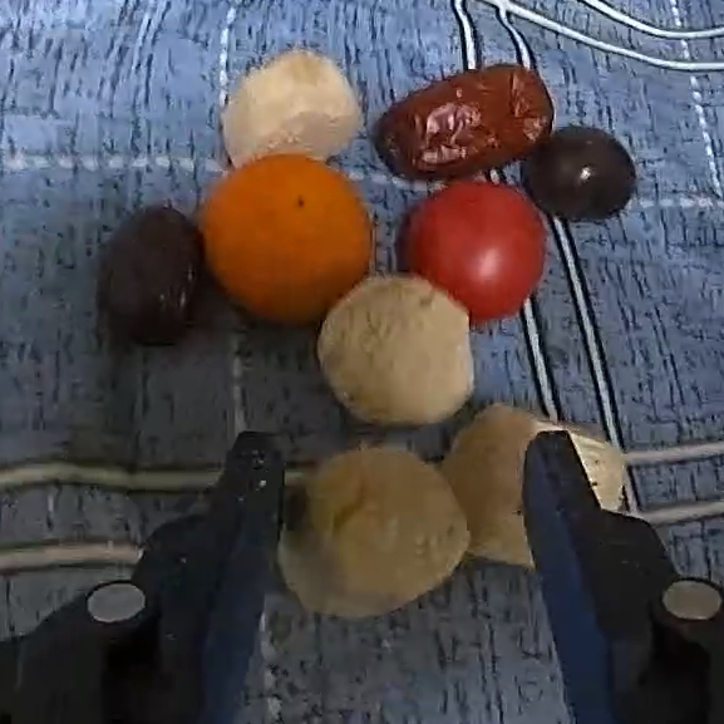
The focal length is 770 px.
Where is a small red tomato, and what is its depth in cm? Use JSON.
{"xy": [472, 241], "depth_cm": 15.6}
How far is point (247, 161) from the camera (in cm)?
15.2
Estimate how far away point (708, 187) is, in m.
0.23
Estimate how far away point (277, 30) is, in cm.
19.1
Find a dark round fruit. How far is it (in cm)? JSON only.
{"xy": [577, 173], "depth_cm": 18.7}
